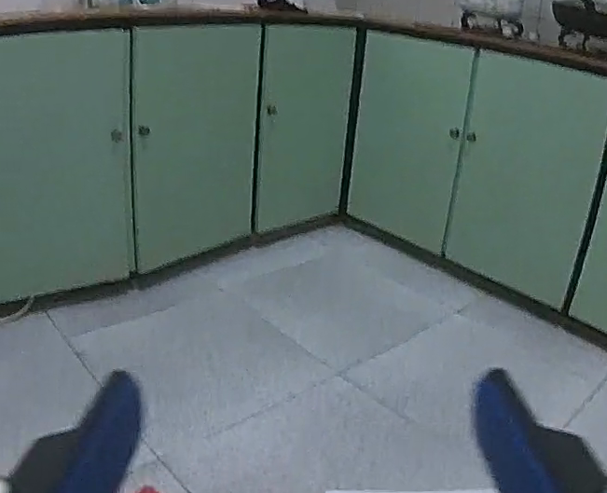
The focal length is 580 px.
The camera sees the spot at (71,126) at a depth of 1.34 m.
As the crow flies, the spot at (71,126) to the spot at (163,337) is 0.59 m.
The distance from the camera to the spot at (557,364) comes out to 1.44 m.
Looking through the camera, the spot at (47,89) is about 1.26 m away.
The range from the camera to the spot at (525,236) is 1.64 m.
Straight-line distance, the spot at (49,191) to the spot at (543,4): 1.84 m.
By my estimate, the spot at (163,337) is 1.45 m from the camera.
